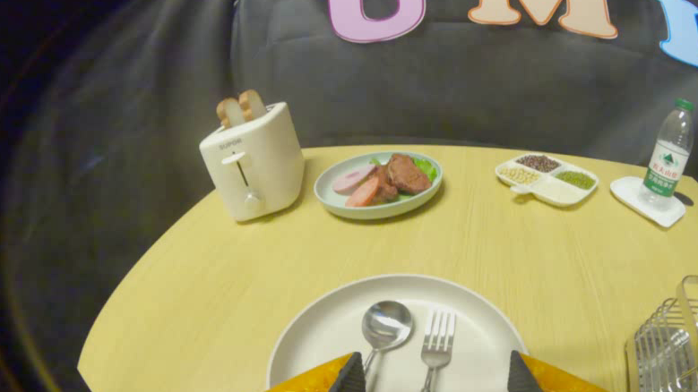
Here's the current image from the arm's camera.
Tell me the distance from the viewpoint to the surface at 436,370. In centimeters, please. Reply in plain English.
The surface at 436,370 lies at roughly 19cm from the camera.

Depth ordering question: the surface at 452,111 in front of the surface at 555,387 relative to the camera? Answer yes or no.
no

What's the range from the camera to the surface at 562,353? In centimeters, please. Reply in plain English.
The surface at 562,353 lies at roughly 17cm from the camera.

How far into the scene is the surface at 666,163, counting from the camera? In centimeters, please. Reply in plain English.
The estimated depth of the surface at 666,163 from the camera is 25cm.

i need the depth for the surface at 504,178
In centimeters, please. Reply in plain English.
The photo places the surface at 504,178 at a depth of 44cm.

